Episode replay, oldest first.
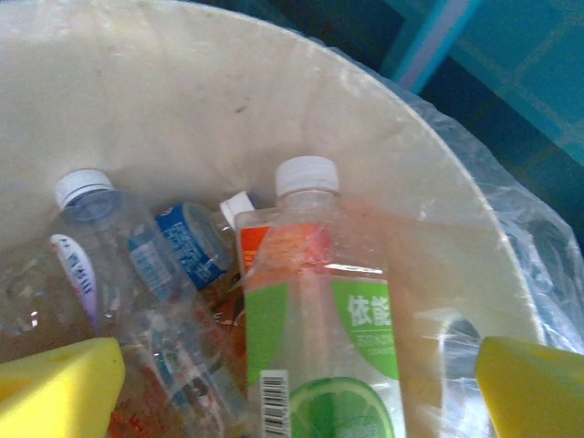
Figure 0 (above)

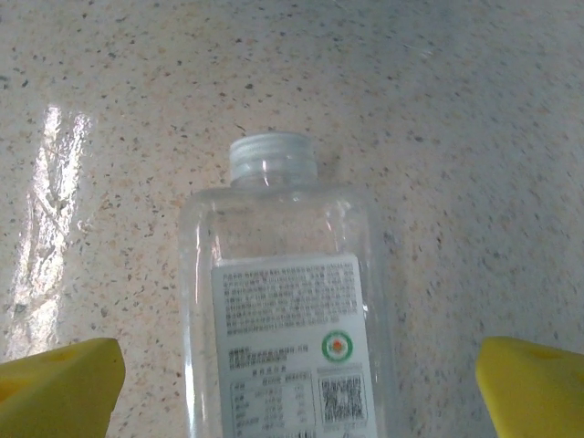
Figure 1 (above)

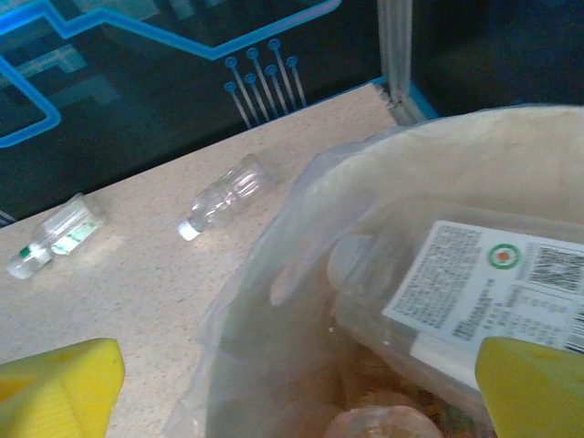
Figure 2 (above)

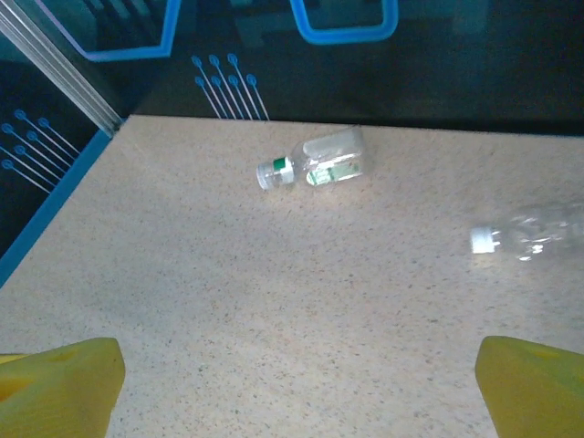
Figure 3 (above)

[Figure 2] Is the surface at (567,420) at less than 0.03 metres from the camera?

nope

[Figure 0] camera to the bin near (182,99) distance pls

I'd estimate 0.191 metres.

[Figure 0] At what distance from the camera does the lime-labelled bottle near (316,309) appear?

The camera is 0.143 metres from the lime-labelled bottle near (316,309).

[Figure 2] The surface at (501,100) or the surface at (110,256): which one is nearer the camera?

the surface at (501,100)

